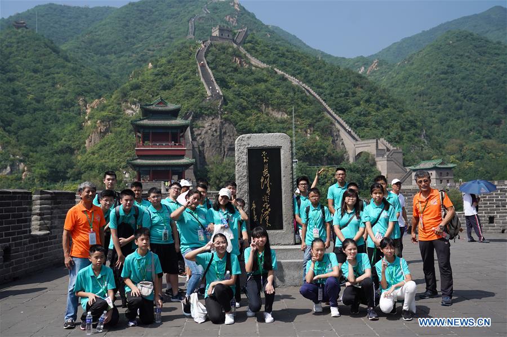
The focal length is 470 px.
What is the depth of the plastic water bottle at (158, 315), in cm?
470.7
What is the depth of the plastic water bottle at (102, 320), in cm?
439.8
